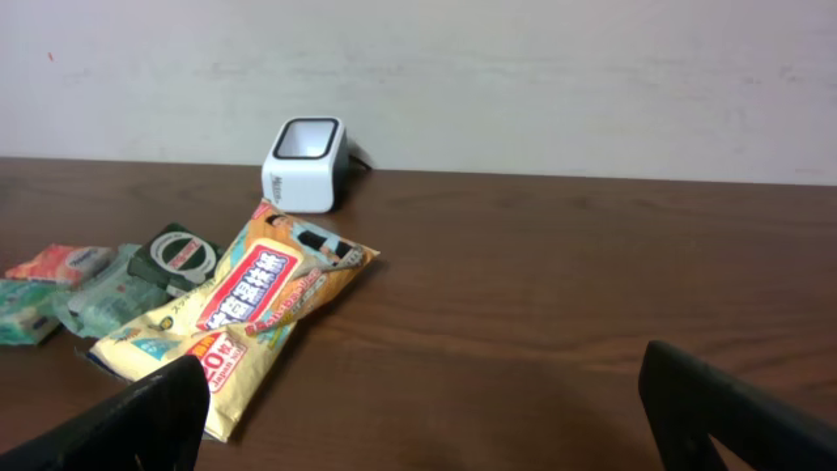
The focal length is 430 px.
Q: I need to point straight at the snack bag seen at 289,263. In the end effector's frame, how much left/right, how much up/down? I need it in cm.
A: 10.2 centimetres to the left and 9.3 centimetres down.
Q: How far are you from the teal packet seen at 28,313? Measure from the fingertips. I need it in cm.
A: Approximately 39.1 centimetres.
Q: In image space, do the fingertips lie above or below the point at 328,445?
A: Above.
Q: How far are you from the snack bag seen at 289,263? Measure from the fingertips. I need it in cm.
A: Approximately 26.7 centimetres.
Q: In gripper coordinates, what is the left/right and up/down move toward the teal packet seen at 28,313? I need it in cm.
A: 30.9 centimetres to the left and 12.5 centimetres down.
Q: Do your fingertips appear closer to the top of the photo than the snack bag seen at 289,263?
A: No.
